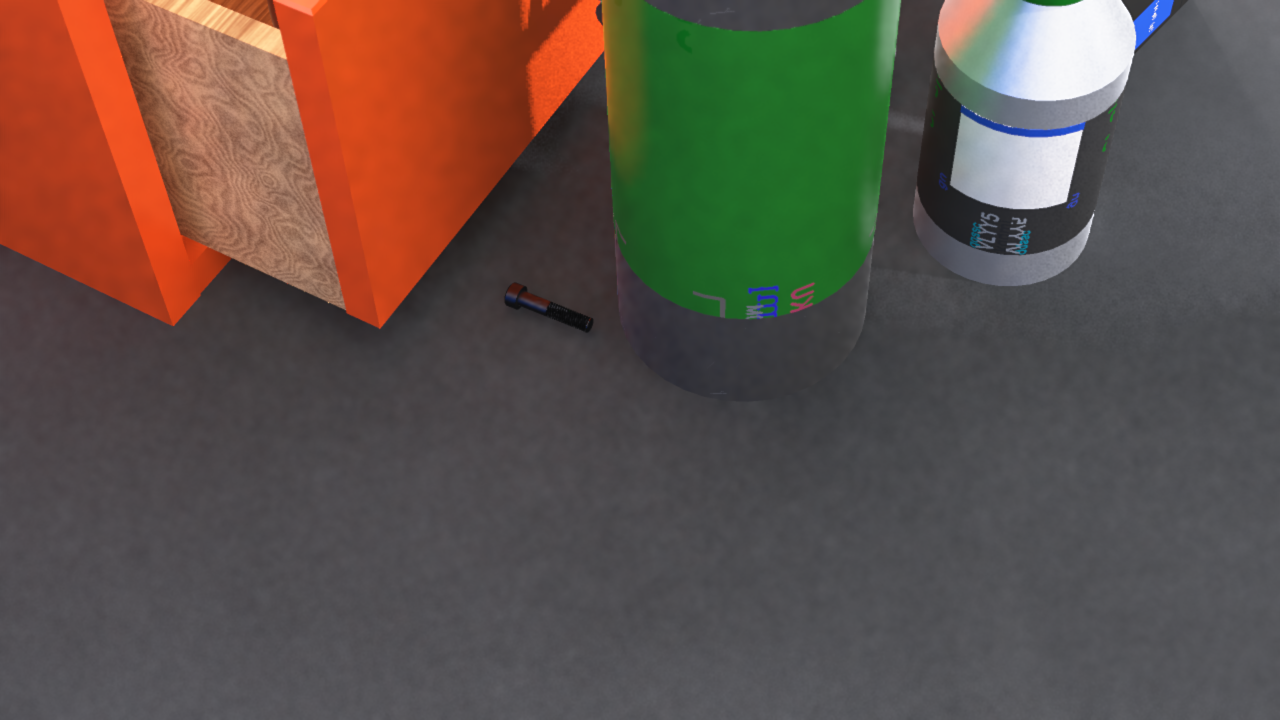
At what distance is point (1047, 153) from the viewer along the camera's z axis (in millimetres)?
552

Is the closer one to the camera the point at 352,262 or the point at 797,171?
the point at 797,171

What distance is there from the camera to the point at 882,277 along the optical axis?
0.604 meters

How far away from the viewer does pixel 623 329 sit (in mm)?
594

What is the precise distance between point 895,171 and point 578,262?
0.108 meters

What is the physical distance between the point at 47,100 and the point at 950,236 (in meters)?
0.266

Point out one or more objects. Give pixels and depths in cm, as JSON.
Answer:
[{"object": "bolt", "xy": [545, 307], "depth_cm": 59.2}]

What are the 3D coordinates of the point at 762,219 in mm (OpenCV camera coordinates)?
(32, -37, 511)

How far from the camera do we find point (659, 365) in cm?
57.9

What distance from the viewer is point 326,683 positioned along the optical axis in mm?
525

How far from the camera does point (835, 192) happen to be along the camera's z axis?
0.513 m

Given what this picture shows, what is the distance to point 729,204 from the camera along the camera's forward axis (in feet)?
1.661

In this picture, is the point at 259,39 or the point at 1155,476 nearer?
the point at 259,39

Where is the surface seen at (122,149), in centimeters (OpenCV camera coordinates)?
(-14.3, -5.8, 54.0)

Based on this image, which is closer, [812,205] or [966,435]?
[812,205]

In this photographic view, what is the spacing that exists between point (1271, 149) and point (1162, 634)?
187mm

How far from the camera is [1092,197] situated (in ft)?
1.914

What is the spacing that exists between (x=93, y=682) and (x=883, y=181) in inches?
11.27
